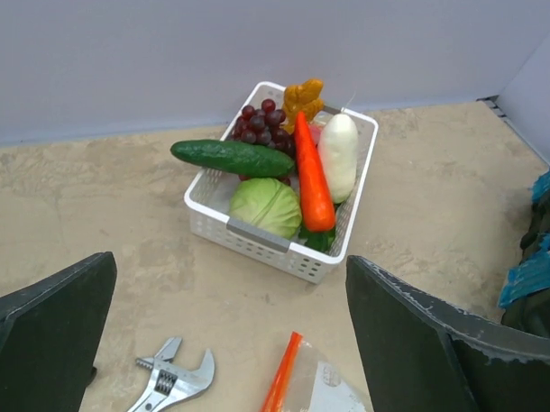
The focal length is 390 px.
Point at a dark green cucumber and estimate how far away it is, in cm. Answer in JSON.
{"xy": [231, 156], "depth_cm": 49.4}
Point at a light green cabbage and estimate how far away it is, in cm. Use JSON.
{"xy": [266, 200], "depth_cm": 49.5}
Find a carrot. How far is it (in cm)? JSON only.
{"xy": [318, 216], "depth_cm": 50.8}
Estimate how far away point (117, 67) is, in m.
0.581
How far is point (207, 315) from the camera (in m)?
0.482
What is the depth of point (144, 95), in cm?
63.2
